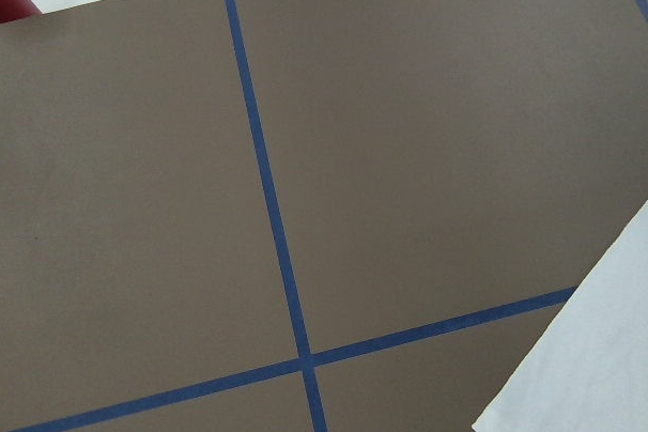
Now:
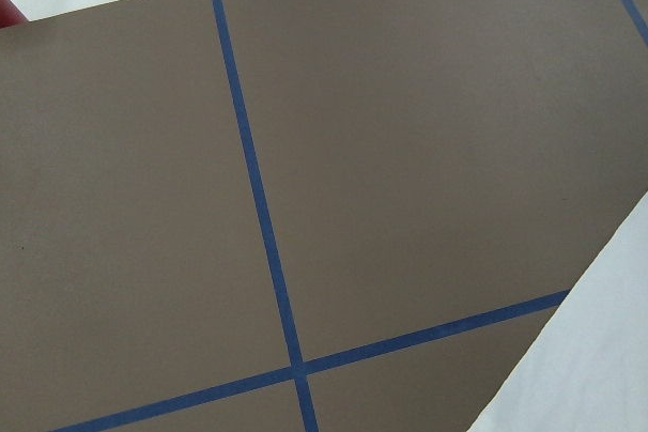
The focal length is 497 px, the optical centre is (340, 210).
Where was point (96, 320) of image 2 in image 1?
[107, 309]
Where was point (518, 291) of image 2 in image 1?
[525, 287]
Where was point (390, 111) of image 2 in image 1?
[400, 106]
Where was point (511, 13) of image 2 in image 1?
[522, 9]
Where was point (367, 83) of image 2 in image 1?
[377, 78]
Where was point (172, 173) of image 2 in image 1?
[183, 166]
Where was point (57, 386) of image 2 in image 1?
[68, 374]
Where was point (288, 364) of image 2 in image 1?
[296, 355]
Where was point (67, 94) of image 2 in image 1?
[80, 86]
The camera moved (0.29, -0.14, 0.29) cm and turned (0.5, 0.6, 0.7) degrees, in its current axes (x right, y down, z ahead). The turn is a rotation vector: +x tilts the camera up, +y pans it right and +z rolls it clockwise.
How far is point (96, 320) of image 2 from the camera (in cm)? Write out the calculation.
In image 1: (107, 309)
Lens distortion: small
With the camera's turn undone = (107, 309) rotated by (-0.5, -0.6, -0.7) degrees = (101, 317)
Parallax in x = 101 - 96 = 5 px, too small to triangulate
Estimated depth ~ 41.0 cm
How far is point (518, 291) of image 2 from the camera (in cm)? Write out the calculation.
In image 1: (525, 287)
Lens distortion: small
With the camera's turn undone = (525, 287) rotated by (-0.5, -0.6, -0.7) degrees = (520, 289)
Parallax in x = 520 - 518 = 2 px, too small to triangulate
Estimated depth ~ 41.0 cm
